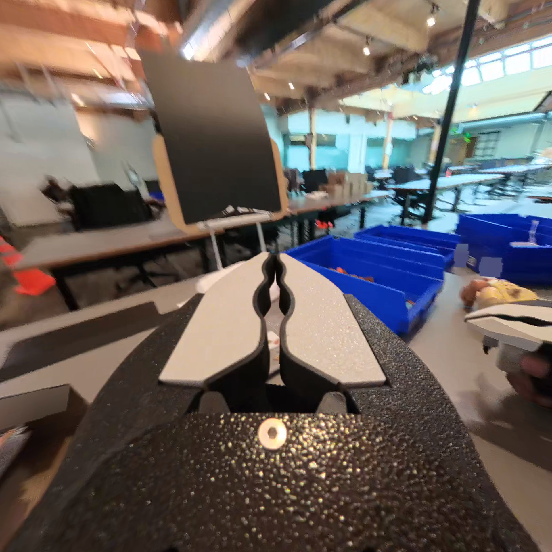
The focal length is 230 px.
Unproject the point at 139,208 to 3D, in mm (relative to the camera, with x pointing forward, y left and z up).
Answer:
(2413, 1421, 702)

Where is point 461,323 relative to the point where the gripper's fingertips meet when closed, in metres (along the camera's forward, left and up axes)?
(0.304, -0.358, -0.102)

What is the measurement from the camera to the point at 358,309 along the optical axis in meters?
0.087

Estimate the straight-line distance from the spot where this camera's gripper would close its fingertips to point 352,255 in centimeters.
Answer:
53.1

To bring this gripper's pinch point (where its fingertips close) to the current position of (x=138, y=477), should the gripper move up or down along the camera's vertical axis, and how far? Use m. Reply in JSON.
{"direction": "down", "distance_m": 0.048}

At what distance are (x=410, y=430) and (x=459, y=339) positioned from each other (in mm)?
463

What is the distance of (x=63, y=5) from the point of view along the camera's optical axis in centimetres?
338.8

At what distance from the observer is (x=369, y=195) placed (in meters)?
3.068

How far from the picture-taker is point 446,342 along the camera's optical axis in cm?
40.0

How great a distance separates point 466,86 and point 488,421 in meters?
7.318

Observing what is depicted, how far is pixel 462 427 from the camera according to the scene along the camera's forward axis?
0.177 ft

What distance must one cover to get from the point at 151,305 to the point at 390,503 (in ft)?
2.009

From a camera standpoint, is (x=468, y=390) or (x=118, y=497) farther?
(x=468, y=390)

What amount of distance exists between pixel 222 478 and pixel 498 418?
0.390m

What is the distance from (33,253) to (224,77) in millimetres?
1653

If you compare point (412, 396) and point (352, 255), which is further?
point (352, 255)

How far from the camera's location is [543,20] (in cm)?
367.9

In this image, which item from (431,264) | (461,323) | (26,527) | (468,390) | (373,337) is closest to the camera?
(26,527)

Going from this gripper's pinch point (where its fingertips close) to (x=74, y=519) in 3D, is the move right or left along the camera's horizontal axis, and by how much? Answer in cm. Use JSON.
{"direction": "left", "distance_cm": 3.2}

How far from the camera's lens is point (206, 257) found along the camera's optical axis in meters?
2.105

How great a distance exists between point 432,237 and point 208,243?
1498mm

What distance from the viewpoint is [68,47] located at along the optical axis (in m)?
4.176

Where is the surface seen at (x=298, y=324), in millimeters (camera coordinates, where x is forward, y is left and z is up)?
(80, -8, -17)

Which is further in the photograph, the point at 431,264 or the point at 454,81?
the point at 454,81

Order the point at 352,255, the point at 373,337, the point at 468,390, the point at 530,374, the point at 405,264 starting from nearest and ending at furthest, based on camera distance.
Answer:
1. the point at 373,337
2. the point at 530,374
3. the point at 468,390
4. the point at 405,264
5. the point at 352,255

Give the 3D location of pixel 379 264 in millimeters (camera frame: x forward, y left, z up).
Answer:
(580, -260, 30)

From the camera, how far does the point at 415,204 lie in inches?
162.81
